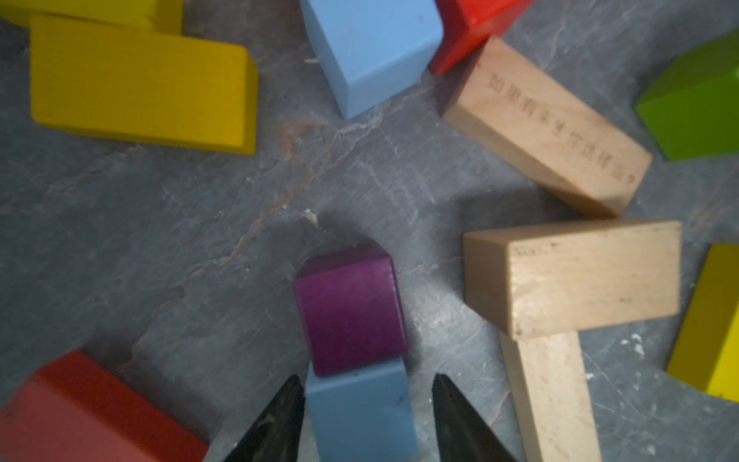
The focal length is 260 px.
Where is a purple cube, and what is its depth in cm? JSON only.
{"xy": [347, 297], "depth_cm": 7.3}
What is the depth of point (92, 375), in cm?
9.1
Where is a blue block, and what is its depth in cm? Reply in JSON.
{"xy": [358, 401], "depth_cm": 7.6}
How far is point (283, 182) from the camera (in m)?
0.097
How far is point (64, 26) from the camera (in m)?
0.074
